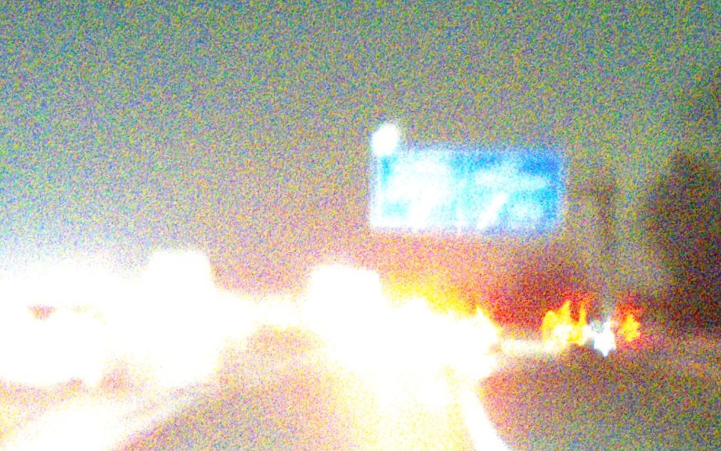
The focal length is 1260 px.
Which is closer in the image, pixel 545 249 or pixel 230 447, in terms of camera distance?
pixel 230 447

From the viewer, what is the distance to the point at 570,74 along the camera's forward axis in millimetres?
54650

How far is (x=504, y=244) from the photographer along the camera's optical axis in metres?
55.2

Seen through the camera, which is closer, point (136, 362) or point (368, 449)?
point (368, 449)

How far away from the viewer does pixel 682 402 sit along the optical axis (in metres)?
23.7

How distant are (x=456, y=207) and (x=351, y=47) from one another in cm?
801

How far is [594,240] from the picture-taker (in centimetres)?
5493

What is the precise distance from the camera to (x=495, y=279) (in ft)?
181

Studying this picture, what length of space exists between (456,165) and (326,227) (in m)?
6.21

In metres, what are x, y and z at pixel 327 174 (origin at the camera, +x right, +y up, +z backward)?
(-1.45, 2.14, -55.51)

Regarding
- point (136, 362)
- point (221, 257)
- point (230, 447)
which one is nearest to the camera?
point (230, 447)

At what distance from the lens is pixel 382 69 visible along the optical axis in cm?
5528

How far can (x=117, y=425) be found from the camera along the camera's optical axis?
1660 cm

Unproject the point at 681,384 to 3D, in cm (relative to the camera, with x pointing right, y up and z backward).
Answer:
(625, -295, -2458)

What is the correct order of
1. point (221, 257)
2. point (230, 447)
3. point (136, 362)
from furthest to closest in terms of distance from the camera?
point (221, 257) > point (136, 362) > point (230, 447)

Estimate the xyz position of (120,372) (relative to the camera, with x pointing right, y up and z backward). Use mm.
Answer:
(-4093, -2379, -21419)

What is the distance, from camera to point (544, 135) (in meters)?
55.3

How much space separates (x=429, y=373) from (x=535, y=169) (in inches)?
1019

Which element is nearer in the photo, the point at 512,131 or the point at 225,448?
the point at 225,448

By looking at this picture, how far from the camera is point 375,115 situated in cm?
5552

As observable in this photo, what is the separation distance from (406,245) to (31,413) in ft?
116

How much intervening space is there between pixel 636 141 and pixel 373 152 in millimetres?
11305

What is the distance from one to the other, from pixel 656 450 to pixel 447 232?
132 feet
